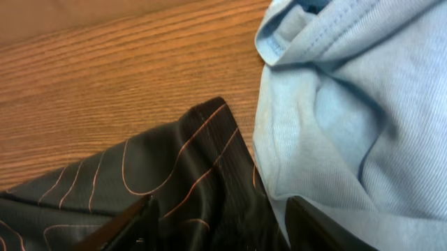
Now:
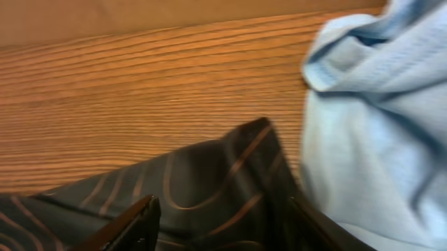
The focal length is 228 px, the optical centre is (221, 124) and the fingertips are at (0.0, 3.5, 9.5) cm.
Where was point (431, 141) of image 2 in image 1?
[375, 105]
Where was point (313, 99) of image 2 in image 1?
[266, 74]
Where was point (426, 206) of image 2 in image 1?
[369, 170]
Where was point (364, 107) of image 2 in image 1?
[315, 77]
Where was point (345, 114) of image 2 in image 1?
[296, 87]
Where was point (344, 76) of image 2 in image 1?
[289, 46]
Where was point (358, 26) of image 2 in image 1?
out of view
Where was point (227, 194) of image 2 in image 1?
[178, 176]
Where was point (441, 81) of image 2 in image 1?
[378, 41]
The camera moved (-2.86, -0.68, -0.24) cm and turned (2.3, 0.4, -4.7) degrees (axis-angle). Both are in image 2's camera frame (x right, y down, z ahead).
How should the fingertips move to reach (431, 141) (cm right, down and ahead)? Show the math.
Match in image 1: (375, 105)
Lens distortion: small
With the camera's turn undone = (375, 105) rotated by (-2.3, -0.4, 4.7) degrees = (373, 127)
Shift in x = 373 - 431 = -58 px
Pixels from centre = 373 - 221 = 152 px
Depth = (focal length * move right - pixels from centre * move ahead) / shift = (228 * (-2.86) - 152 * (-0.24)) / (-58) = (-652.08 - (-36.48)) / (-58) = -615.6 / (-58) = 10.6 cm
Right of the camera = (x - centre x) * depth / focal length = (431 - 221) * 10.6 / 228 = 9.8 cm
Down from the camera = (y - centre y) * depth / focal length = (141 - 124) * 10.6 / 228 = 0.8 cm
From the fingertips = (right, down, depth) - fingertips = (9.8, 0.8, 10.6) - (0.0, 3.5, 9.5) = (9.8, -2.7, 1.1) cm
Between the fingers? no
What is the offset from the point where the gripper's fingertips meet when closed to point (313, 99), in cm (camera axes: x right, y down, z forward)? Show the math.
Match in image 1: (266, 74)
Lens distortion: small
With the camera's turn undone = (266, 74) rotated by (-2.3, -0.4, 4.7) degrees = (268, 87)
Shift in x = 268 - 313 = -45 px
Pixels from centre = 268 - 221 = 47 px
Depth = (focal length * move right - pixels from centre * move ahead) / shift = (228 * (-2.86) - 47 * (-0.24)) / (-45) = (-652.08 - (-11.28)) / (-45) = -640.8 / (-45) = 14.2 cm
Right of the camera = (x - centre x) * depth / focal length = (313 - 221) * 14.2 / 228 = 5.7 cm
Down from the camera = (y - centre y) * depth / focal length = (99 - 124) * 14.2 / 228 = -1.6 cm
From the fingertips = (right, down, depth) - fingertips = (5.7, -1.6, 14.2) - (0.0, 3.5, 9.5) = (5.7, -5.1, 4.7) cm
Between the fingers? no
